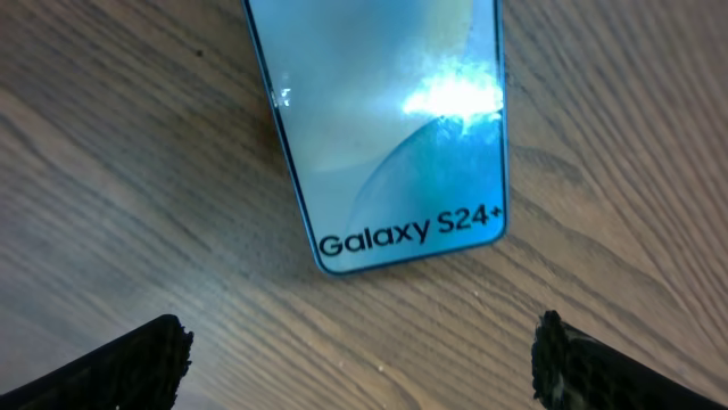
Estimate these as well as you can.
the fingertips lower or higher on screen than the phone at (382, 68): lower
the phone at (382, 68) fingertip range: 0.079m
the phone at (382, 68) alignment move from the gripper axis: 0.006m right and 0.060m up
